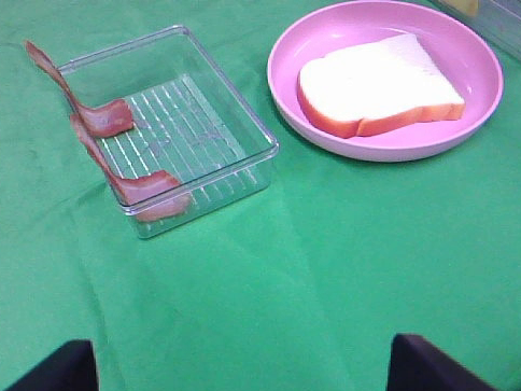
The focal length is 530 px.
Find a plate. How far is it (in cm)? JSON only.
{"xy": [348, 24], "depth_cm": 55.2}
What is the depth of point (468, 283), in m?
0.395
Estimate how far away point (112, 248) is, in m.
0.426
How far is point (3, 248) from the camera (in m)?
0.431
